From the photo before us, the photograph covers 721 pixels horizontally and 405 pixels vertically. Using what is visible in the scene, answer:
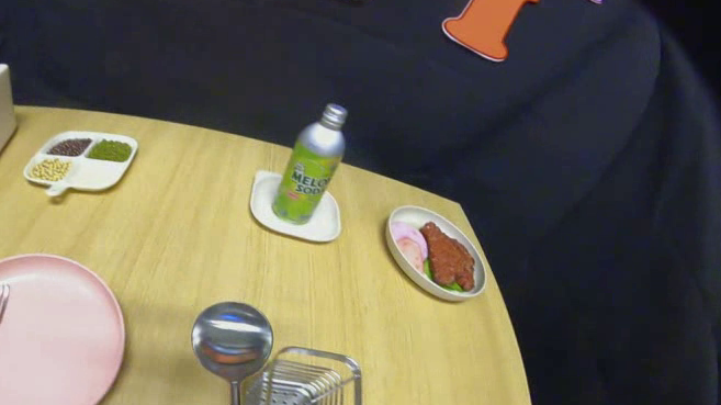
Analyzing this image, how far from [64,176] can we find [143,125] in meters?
0.228

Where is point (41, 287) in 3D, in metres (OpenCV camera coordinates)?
(-0.306, 0.081, 0.239)

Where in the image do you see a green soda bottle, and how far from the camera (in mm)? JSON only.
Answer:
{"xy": [310, 165], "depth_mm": 425}

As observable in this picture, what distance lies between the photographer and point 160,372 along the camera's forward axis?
24.6 cm

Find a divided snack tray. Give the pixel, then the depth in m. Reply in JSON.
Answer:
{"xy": [81, 161], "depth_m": 0.395}

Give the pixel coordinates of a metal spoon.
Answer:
(231,341)

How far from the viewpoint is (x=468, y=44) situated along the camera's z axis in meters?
0.641

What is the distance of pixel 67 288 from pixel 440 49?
0.747m

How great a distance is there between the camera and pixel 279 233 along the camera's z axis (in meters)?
0.467

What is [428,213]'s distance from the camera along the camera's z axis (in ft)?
2.084

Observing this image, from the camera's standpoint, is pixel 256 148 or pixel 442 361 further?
pixel 256 148

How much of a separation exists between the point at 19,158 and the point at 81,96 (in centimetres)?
29.7

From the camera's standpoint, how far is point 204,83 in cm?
63.1

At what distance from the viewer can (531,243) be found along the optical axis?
0.949 m

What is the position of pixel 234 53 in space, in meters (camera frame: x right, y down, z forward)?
(-0.205, -0.336, 0.604)

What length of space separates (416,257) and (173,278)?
34.3 cm

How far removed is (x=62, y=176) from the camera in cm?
36.1

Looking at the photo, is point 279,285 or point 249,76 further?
point 249,76

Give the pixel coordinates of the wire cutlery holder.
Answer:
(312, 400)

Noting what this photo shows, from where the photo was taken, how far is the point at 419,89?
27.39 inches

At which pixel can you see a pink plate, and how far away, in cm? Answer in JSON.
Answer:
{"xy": [53, 350], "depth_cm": 20.1}

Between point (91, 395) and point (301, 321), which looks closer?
point (91, 395)
